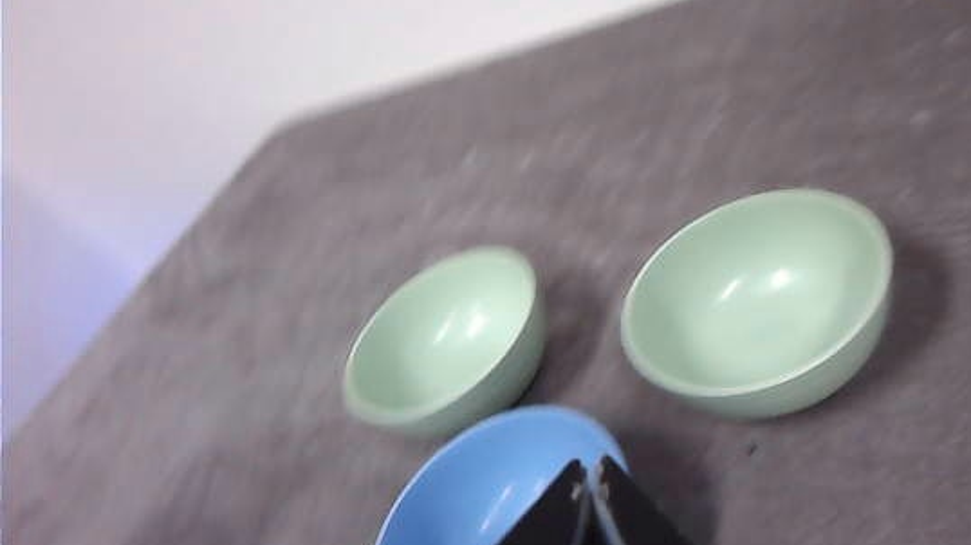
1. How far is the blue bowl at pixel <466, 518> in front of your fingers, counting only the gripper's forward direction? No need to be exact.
25 centimetres.
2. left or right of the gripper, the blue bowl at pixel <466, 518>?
Left.
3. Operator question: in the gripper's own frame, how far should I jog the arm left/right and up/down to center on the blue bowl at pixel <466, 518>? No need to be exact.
Left: 7 centimetres; down: 18 centimetres.
